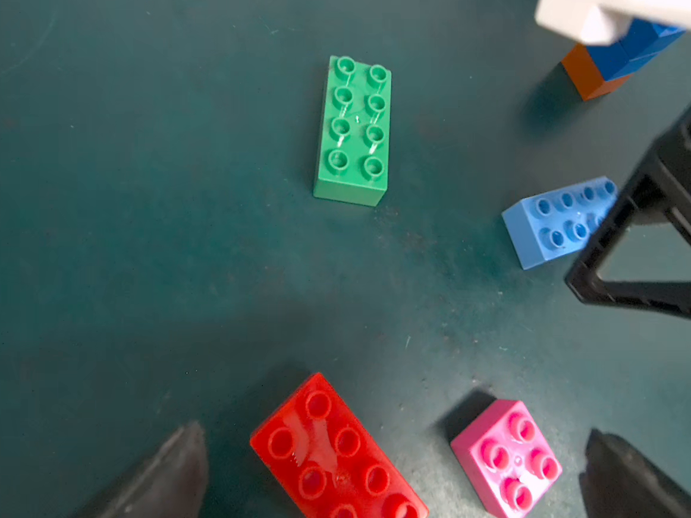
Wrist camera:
Applying a synthetic depth-of-field filter focused right near the lens, which would lose more detail, the orange-and-blue stem seen at [615, 59] or the red brick seen at [339, 478]?
=> The orange-and-blue stem
Which horizontal direction in the image must a gripper holding the orange-and-blue stem seen at [615, 59] go to deliver it to the red brick seen at [339, 478], left or right?
=> Left
To tow the pink brick seen at [507, 459] toward the nearer side edge of the picture, do you pull it right?
=> Yes
Which horizontal direction in the camera image points from the red brick seen at [339, 478] toward the orange-and-blue stem seen at [615, 59]: left or right?
=> Right
If this picture were rotated 90 degrees counterclockwise, which of the pink brick seen at [507, 459] or the orange-and-blue stem seen at [615, 59] would be further left?
=> The orange-and-blue stem
Which would a lidar pulse from the camera bounce back from sooner: the pink brick seen at [507, 459] or the orange-and-blue stem seen at [615, 59]?
=> The pink brick
